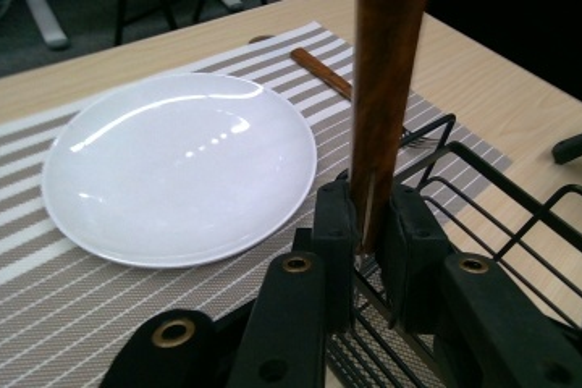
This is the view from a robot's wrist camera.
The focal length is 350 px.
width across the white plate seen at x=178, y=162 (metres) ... 0.20
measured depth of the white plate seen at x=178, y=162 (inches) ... 11
